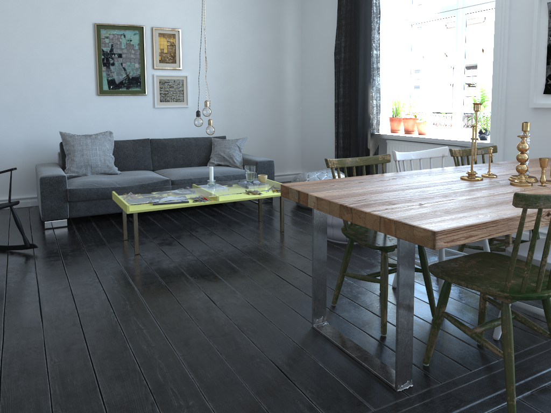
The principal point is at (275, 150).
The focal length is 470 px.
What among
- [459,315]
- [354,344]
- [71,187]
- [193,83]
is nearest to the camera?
[354,344]

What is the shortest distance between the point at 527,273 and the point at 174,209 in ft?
12.8

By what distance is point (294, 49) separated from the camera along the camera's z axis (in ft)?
21.8

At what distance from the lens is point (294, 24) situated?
21.7 feet

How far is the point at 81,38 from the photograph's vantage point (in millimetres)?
5316

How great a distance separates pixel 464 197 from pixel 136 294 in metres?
1.92

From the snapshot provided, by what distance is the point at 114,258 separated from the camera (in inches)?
136

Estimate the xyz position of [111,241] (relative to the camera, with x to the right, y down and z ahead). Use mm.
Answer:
(-1340, 750, 3875)

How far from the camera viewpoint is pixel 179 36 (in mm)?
5823

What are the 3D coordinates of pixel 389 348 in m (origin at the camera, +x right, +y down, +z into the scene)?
(0.52, 0.91, 2.18)

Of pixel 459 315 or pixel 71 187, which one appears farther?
pixel 71 187

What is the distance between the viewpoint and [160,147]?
5.45 m

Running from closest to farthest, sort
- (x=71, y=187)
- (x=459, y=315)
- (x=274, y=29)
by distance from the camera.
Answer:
1. (x=459, y=315)
2. (x=71, y=187)
3. (x=274, y=29)

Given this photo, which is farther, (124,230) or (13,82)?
(13,82)

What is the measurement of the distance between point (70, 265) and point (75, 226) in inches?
45.4

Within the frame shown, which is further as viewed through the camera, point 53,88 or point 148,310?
point 53,88

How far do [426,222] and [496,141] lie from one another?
274cm

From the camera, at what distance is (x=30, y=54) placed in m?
5.09

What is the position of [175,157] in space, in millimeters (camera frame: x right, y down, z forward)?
(-1164, 84, 5494)

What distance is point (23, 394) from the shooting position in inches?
72.7

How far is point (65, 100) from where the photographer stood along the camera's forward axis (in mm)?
5293

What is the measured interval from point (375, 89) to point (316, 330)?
332 cm

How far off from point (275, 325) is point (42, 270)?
178 centimetres
